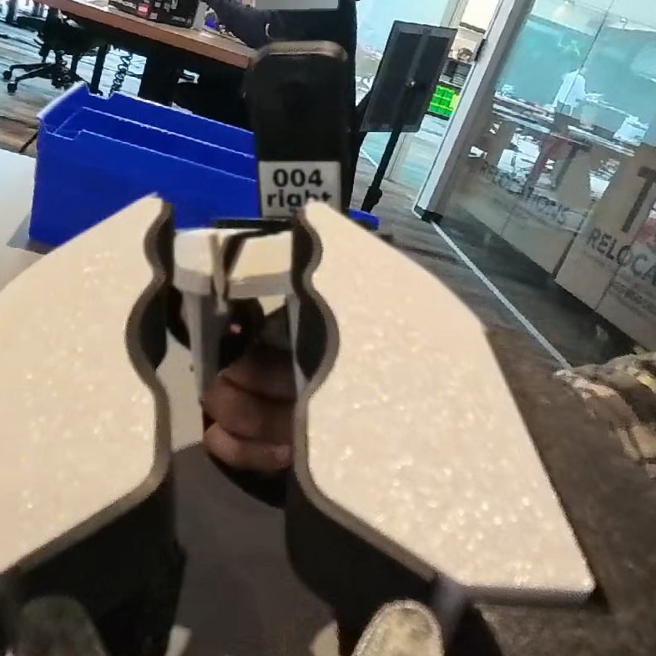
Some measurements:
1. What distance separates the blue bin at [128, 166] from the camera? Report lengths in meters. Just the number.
0.494
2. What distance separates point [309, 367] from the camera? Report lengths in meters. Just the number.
0.106
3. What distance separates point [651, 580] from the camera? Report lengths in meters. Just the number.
0.071
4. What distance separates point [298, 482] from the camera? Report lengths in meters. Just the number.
0.075
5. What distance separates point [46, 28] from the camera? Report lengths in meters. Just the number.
1.836
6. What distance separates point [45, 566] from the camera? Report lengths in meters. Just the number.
0.063
